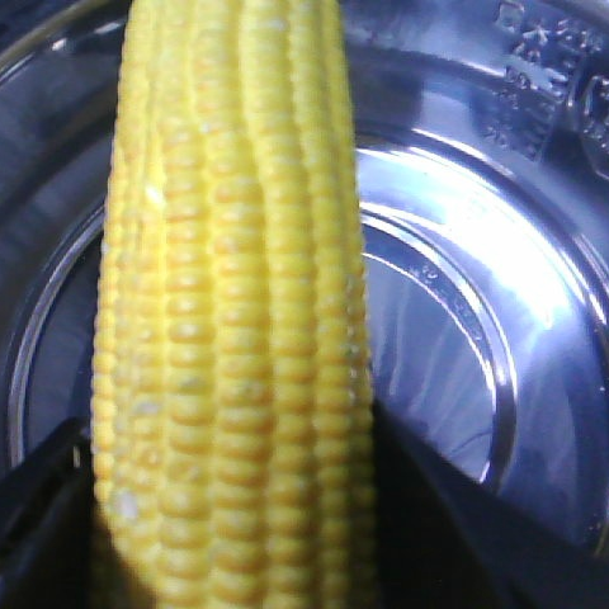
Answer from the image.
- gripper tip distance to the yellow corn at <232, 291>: 4.2 centimeters
